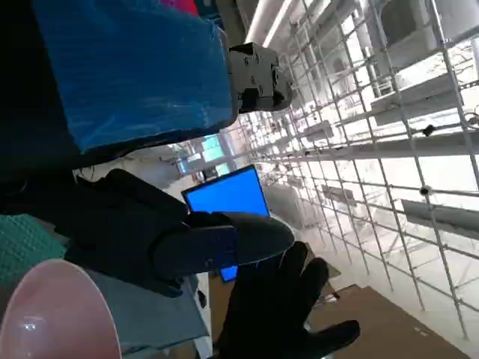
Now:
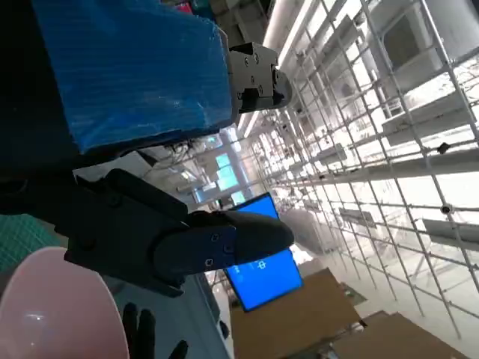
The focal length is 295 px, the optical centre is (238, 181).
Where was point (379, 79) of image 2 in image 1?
[372, 56]
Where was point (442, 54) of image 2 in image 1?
[438, 33]
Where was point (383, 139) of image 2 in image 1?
[371, 118]
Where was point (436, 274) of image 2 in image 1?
[409, 252]
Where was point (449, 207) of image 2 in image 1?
[427, 189]
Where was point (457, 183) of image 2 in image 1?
[438, 166]
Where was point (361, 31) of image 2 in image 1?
[358, 3]
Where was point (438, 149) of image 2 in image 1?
[423, 131]
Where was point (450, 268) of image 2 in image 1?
[422, 246]
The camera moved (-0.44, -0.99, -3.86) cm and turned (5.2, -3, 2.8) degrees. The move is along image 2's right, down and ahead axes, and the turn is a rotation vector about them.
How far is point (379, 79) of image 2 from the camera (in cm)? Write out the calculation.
Match in image 1: (372, 56)
Lens distortion: small
Corrected for the turn = (372, 56) rotated by (-5.2, 3, -2.8) degrees = (380, 77)
Shift in y = 77 - 79 = -2 px, too small to triangulate
Depth: about 303.8 cm
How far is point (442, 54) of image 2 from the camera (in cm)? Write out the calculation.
Match in image 1: (438, 33)
Lens distortion: small
Corrected for the turn = (438, 33) rotated by (-5.2, 3, -2.8) degrees = (445, 51)
Shift in x = 445 - 442 = 3 px, too small to triangulate
Depth: about 227.0 cm
